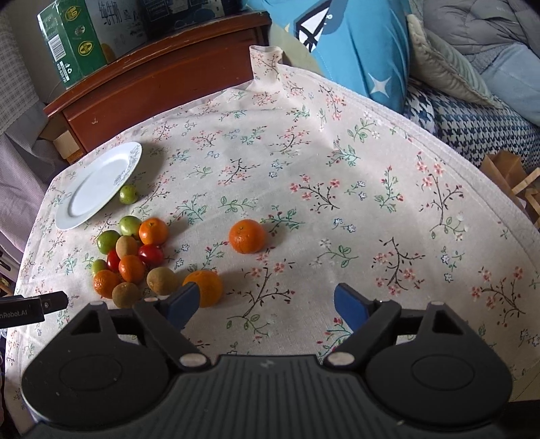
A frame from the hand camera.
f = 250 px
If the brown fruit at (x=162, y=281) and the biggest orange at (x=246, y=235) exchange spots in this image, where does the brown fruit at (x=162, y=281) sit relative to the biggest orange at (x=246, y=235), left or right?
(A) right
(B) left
A
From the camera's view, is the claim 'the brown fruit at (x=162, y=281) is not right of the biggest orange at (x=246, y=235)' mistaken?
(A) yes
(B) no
B
